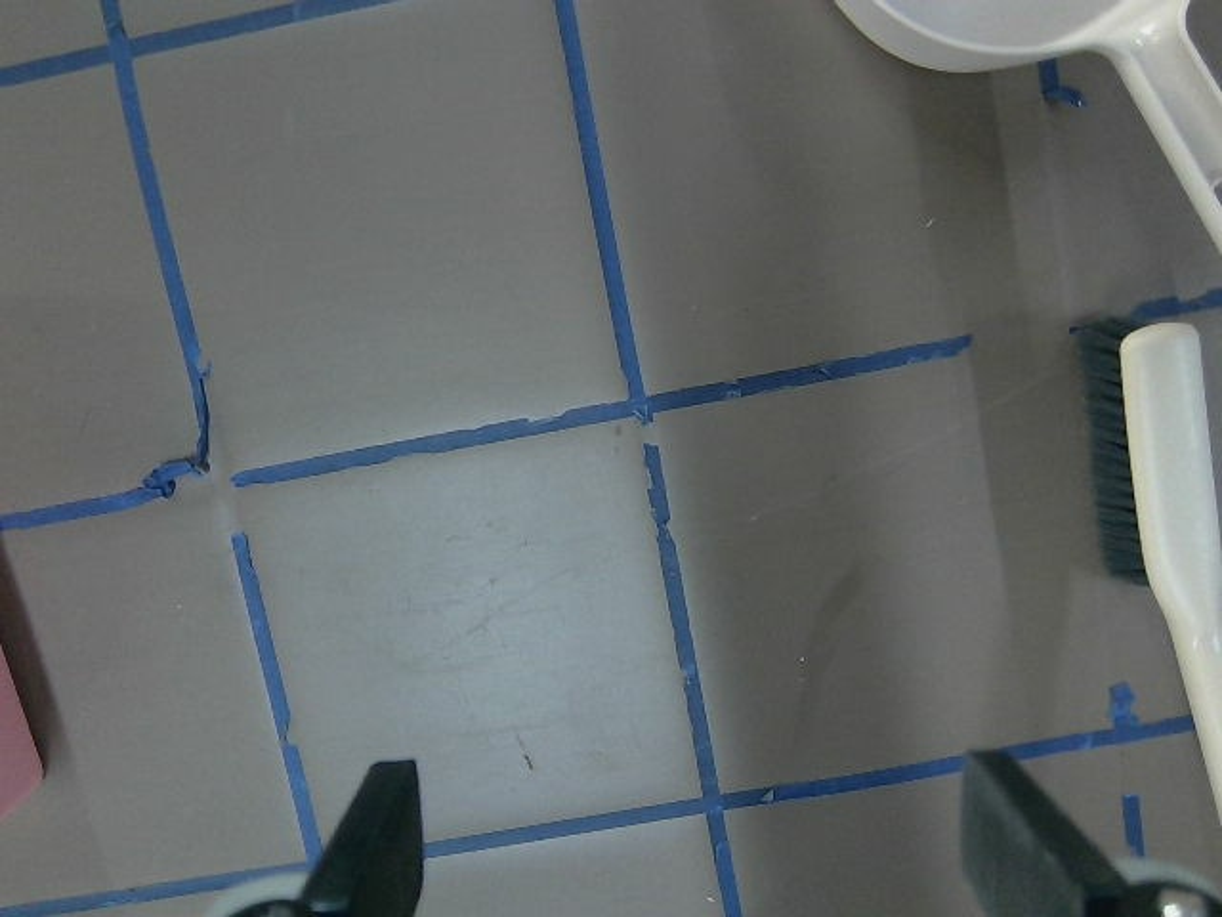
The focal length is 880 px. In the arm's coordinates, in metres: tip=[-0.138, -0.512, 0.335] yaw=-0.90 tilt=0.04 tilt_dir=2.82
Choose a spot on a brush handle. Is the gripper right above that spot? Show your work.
Brush handle: at (1159, 354)
Where the gripper would land: (657, 486)
Gap right in the picture ≈ 0.249 m
Gap up in the picture ≈ 0.072 m
Picture right, in the arm's axes = (cos(yaw), sin(yaw)) = (cos(-0.90), sin(-0.90)) = (0.622, -0.783)
Picture up, in the arm's axes = (-sin(yaw), cos(yaw)) = (0.783, 0.622)
Move = gap right * picture right + gap up * picture up = 0.249 * (0.622, -0.783) + 0.072 * (0.783, 0.622) = (0.211, -0.150) m
Target = tip + move = (-0.138, -0.512) + (0.211, -0.150) = (0.073, -0.662) m
Length of the move = sqrt(0.211^2 + (-0.150)^2) = 0.259 m
Lined up (within 0.02 m)? 0.259 >= 0.02, so no
